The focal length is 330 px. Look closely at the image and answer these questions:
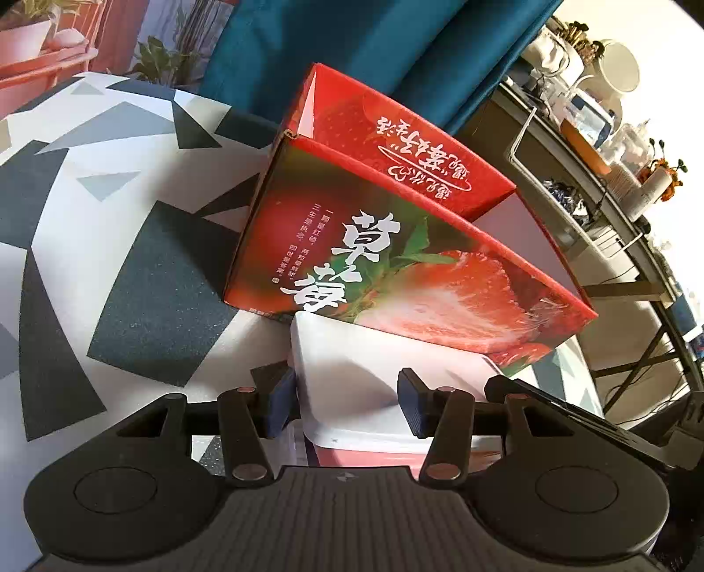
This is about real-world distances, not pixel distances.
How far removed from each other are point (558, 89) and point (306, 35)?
0.722 metres

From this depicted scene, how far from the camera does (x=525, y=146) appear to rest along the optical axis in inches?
22.07

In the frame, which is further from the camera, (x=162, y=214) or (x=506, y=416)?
(x=162, y=214)

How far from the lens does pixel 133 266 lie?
193 millimetres

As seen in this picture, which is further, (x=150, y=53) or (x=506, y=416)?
(x=150, y=53)

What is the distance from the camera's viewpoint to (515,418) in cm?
7.8

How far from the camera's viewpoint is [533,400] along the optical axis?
87 mm

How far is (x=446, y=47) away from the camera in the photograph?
350 millimetres

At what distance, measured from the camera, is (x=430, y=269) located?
19.3 centimetres

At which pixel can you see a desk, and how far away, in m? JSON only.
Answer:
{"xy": [146, 280], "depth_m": 0.192}

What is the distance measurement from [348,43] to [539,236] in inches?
13.25

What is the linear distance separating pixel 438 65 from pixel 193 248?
1.357ft

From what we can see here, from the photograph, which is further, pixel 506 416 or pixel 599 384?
pixel 599 384

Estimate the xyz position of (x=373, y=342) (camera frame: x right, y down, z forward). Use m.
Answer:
(0.019, 0.030, 0.220)

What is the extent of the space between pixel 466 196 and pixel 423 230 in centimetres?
27.3

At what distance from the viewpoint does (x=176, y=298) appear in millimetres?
198

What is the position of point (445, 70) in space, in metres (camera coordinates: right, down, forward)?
(0.145, -0.329, 0.378)

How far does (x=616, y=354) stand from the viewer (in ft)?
3.752
